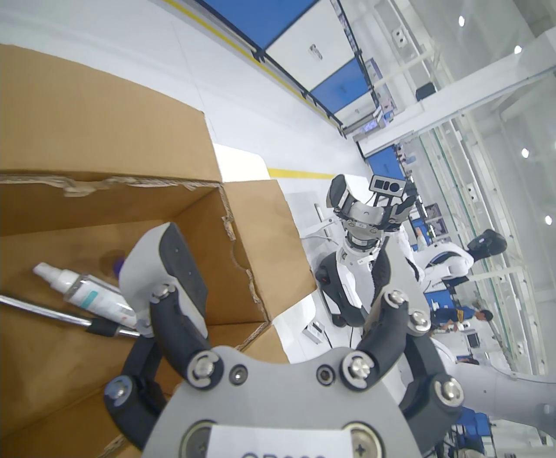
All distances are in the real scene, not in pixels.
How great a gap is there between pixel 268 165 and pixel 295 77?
6.800 feet

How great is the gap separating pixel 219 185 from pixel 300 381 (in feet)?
0.998

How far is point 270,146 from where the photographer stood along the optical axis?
215.2 centimetres

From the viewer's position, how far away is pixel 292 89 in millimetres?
3251

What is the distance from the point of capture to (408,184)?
0.382m

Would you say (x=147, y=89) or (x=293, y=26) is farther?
(x=293, y=26)

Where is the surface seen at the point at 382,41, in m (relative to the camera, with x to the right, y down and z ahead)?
(2.669, -5.107, 5.278)

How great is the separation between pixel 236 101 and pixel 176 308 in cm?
222.4

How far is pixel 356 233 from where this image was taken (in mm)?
388

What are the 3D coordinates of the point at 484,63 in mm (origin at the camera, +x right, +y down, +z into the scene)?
(5403, -4470, 4894)

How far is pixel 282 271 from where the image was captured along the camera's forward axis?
356 mm

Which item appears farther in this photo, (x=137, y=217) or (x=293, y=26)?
(x=293, y=26)

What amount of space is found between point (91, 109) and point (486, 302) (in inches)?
329.90

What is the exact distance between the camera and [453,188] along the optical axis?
618.7cm

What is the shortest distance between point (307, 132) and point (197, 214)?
10.775 ft

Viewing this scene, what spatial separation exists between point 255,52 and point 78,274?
315.8cm

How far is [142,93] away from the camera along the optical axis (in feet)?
0.800

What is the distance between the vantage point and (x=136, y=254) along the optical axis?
0.083 meters

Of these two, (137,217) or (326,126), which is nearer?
(137,217)

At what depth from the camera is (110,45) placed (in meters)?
1.038

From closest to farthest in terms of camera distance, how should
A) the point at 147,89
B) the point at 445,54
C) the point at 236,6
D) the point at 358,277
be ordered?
the point at 147,89 < the point at 358,277 < the point at 236,6 < the point at 445,54

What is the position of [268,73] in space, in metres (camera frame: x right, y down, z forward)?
(-0.209, -2.077, 2.700)

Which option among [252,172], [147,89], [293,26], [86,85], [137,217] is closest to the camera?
[86,85]
